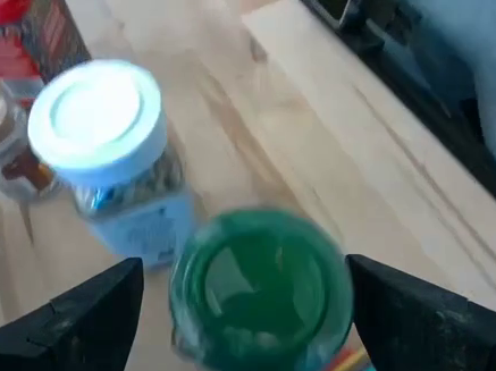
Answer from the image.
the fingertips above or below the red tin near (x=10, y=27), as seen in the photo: Below.
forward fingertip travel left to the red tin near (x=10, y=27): 12.6 cm.
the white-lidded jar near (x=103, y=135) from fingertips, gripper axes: 4.2 cm to the left, 3.7 cm up and 2.0 cm forward.
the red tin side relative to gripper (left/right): Left.
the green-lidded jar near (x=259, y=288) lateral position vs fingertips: 0.3 cm to the right.
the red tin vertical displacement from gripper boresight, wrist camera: 8.0 cm up.
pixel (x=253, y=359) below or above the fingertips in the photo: Below.
